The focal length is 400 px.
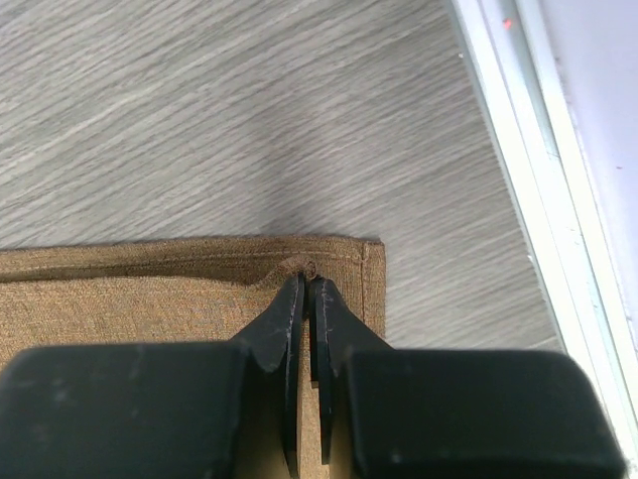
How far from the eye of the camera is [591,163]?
185 millimetres

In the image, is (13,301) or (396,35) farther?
(13,301)

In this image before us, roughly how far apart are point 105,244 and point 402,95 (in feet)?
0.461

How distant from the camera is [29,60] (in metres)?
0.151

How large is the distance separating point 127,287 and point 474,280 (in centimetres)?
15.1

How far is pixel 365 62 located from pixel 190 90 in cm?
6.9

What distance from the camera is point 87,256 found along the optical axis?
16.9 centimetres

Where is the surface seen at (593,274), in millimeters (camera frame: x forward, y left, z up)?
(203, -142, -18)

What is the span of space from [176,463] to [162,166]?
0.490ft

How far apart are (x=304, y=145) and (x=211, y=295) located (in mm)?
74

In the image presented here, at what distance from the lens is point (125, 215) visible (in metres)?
0.168

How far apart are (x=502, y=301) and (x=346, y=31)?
0.133 m

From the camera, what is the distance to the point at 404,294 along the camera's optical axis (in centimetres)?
17.8

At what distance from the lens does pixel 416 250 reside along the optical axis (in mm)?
172

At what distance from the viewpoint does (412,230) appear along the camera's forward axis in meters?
0.170

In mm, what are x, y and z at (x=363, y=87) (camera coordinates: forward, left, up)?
(154, -17, 60)

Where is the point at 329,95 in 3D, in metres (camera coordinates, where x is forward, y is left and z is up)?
(0.155, -0.004, 0.057)

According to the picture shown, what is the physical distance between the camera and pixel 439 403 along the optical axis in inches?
1.22

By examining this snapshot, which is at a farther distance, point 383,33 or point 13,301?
point 13,301

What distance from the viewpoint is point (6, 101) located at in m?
0.155
